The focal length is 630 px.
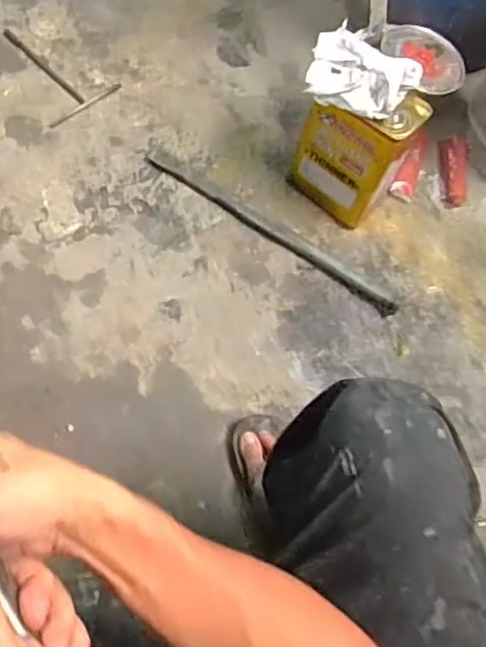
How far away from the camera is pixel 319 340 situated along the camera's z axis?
3.718ft

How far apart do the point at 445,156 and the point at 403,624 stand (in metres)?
1.06

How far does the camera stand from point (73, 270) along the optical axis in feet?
3.70

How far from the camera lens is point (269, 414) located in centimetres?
105.7

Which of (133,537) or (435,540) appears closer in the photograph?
(133,537)

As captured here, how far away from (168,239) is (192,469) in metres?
0.43

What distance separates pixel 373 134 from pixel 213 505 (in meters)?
0.64

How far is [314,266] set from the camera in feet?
3.94

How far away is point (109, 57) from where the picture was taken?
1370mm

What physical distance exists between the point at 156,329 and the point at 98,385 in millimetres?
140

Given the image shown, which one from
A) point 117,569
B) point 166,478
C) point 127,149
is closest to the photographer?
point 117,569

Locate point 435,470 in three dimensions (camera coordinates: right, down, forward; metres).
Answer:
(0.142, 0.106, 0.518)

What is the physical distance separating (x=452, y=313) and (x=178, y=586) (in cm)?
91.0

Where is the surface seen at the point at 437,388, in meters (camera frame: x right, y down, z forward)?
(0.316, 0.100, 1.122)

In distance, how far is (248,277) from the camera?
3.862ft

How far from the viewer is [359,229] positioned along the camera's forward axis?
1263 mm

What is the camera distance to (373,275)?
1.23 metres

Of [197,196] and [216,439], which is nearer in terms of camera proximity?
[216,439]

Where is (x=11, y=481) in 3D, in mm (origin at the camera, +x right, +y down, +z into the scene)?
(-134, 89, 364)

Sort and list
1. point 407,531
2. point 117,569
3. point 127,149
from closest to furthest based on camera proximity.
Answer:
point 117,569 → point 407,531 → point 127,149

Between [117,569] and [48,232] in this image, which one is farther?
[48,232]

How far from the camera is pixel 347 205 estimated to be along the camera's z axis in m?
1.21

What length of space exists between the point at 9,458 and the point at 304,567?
0.27 meters
